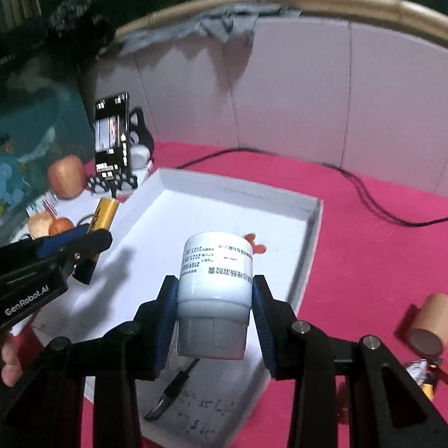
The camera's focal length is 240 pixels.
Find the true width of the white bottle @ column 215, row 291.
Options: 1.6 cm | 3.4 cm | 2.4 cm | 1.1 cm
3.4 cm
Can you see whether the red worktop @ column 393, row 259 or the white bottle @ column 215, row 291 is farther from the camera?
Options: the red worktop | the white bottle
the red worktop
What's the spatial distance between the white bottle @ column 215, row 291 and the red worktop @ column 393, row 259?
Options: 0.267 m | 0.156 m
0.267 m
